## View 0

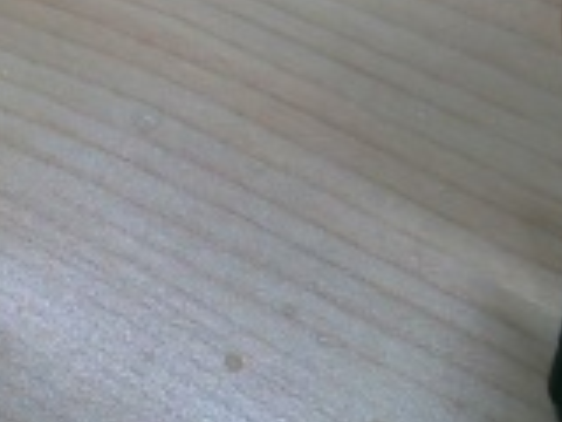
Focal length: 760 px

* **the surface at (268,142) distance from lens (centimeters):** 11.5
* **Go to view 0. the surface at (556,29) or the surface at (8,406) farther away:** surface at (556,29)
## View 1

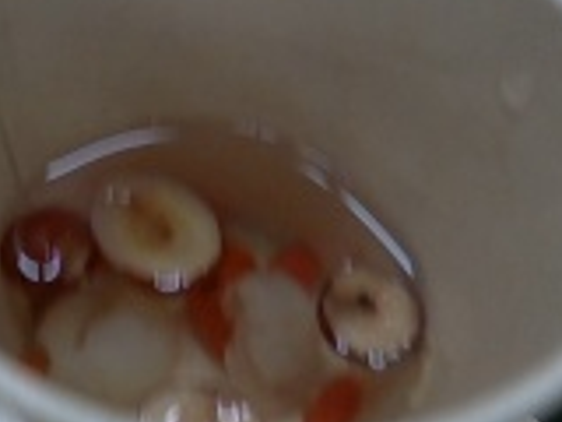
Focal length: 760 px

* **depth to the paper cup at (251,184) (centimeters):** 13.0
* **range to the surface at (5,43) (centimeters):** 10.0
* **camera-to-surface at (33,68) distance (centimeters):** 10.5
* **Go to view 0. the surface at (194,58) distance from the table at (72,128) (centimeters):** 2.3
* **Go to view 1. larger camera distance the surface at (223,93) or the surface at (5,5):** surface at (223,93)
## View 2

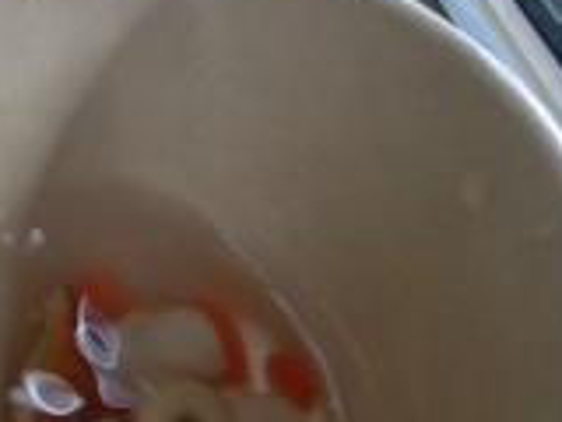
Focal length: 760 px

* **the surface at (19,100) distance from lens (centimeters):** 9.5
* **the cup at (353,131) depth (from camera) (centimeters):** 11.4
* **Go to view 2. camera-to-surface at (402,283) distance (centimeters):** 11.4
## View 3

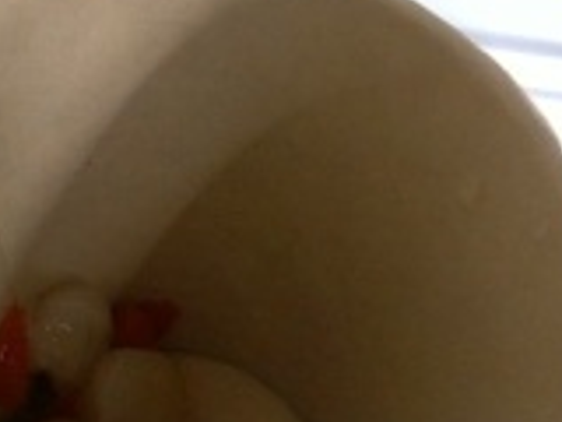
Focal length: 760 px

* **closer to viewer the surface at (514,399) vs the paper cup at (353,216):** surface at (514,399)
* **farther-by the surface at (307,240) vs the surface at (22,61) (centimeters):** 4.3
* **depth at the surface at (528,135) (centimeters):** 9.1
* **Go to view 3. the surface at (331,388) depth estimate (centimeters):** 14.2
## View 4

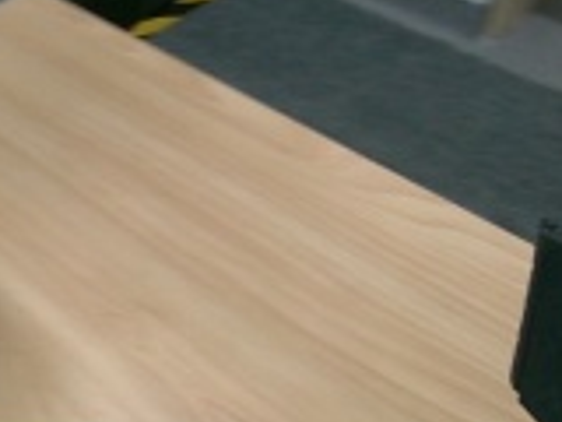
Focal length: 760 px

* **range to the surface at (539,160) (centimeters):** 141.6
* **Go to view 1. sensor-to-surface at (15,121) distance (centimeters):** 10.9
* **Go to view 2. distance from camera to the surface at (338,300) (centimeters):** 12.9
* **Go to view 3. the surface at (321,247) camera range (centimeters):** 13.0
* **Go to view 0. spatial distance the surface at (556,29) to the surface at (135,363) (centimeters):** 8.7
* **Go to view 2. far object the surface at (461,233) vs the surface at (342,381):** surface at (342,381)
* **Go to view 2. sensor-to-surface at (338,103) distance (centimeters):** 11.3
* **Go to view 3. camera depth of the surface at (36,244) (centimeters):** 12.0
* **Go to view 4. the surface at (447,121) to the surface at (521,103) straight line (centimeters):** 14.8
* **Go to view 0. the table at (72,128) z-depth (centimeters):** 11.0
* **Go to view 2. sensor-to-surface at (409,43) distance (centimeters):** 10.1
